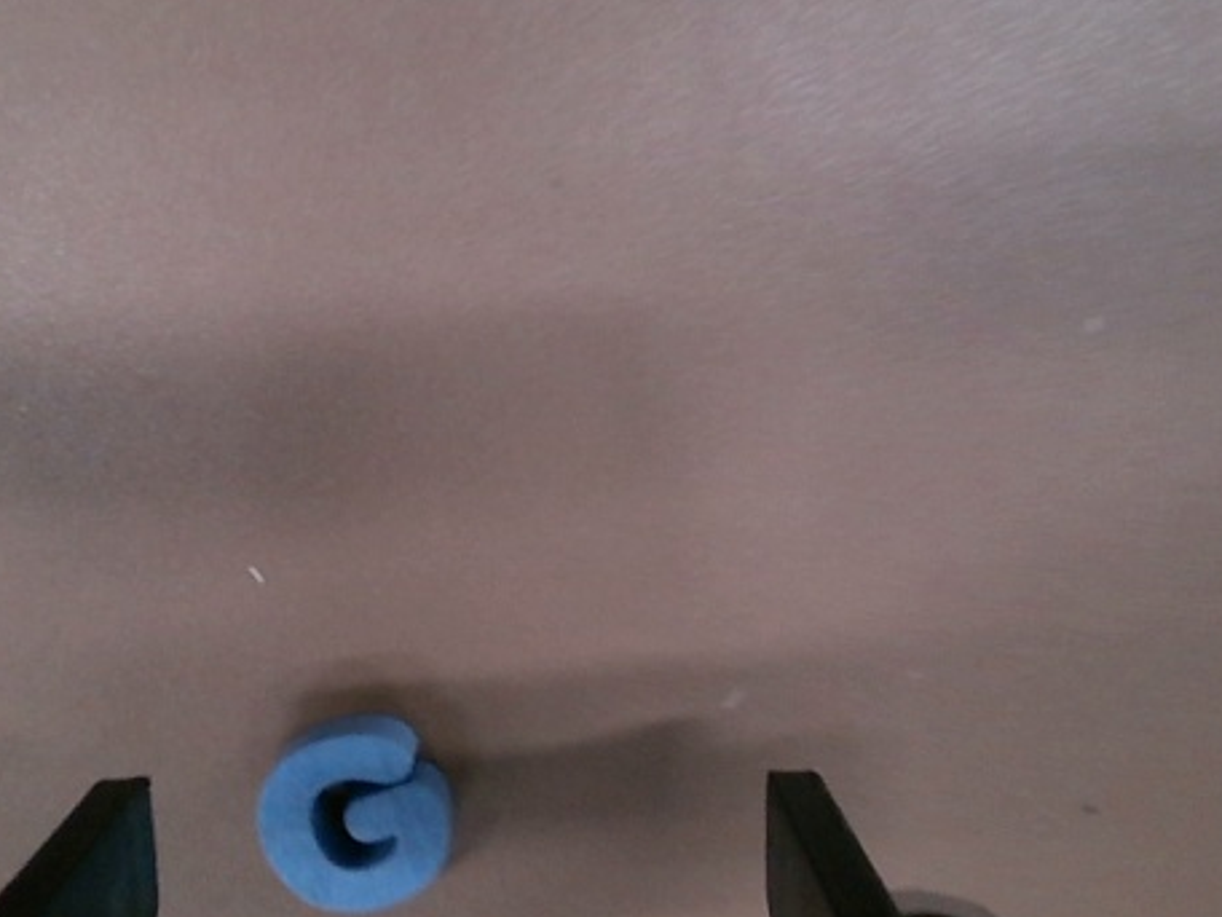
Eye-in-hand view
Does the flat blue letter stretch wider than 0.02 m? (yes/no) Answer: Yes
